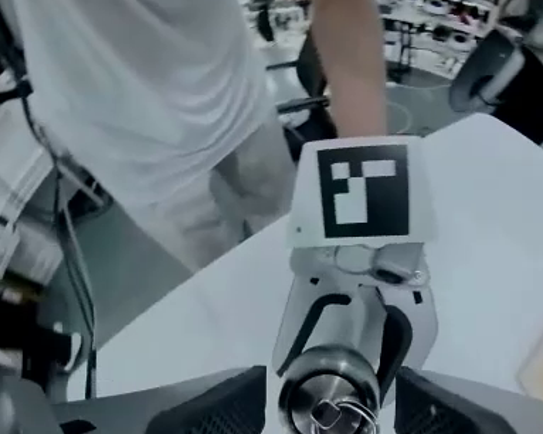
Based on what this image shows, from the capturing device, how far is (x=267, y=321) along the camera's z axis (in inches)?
9.01

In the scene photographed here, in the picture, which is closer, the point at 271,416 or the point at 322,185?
the point at 322,185

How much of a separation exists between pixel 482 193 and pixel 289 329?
1.195 ft

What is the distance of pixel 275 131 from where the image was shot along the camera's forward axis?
47.6 centimetres

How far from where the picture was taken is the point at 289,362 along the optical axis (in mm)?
139

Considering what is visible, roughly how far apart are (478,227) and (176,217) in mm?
533

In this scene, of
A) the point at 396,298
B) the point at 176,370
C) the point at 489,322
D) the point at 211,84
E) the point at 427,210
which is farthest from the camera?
the point at 211,84

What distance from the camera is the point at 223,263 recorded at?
29.3cm

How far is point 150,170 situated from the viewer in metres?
0.371

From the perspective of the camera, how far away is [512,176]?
249 millimetres

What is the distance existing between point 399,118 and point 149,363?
2130 millimetres

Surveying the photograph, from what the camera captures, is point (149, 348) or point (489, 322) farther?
point (149, 348)

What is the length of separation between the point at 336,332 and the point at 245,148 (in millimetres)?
395

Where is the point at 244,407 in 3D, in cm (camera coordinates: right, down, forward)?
(-1.5, 7.1, 6.4)

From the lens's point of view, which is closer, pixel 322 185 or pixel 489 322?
pixel 322 185

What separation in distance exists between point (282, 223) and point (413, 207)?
222mm

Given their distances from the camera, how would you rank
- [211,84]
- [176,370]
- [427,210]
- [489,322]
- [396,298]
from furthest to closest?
[211,84]
[176,370]
[489,322]
[396,298]
[427,210]

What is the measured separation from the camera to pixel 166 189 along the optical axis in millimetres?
411

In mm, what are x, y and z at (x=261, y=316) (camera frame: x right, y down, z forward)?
(-15, 114, 234)

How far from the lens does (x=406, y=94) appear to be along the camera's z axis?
185.7 cm

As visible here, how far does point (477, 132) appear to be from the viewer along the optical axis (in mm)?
335

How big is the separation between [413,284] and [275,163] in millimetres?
445

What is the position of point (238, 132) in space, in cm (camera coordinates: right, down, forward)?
(-6.5, -16.1, 42.1)
